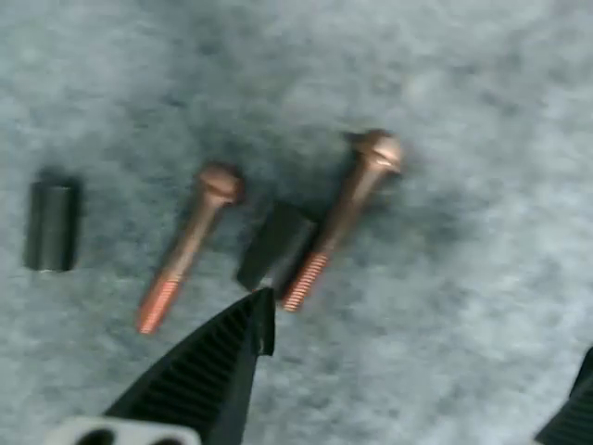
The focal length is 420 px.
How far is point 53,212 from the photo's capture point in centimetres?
15.8

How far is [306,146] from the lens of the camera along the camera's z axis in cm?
15.3

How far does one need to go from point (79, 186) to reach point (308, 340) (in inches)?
4.21

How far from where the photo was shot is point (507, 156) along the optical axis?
0.145 m

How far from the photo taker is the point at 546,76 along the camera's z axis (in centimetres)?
14.3

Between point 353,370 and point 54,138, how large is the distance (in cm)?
14.6

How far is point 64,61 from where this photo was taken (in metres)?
0.163

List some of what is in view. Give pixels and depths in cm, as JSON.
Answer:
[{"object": "black sleeve", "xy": [275, 245], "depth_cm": 14.6}]

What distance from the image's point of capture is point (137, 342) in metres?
0.165

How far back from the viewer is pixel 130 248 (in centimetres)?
16.3

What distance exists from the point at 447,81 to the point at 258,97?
68 mm

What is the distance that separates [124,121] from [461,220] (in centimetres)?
13.1

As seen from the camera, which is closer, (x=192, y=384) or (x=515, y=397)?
(x=192, y=384)

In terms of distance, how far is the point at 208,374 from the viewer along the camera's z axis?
0.301ft

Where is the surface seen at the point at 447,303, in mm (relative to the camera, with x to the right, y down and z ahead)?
(51, 29, 149)

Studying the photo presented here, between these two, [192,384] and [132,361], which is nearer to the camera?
[192,384]

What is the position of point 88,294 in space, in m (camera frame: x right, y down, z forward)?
(-0.086, 0.028, 0.166)
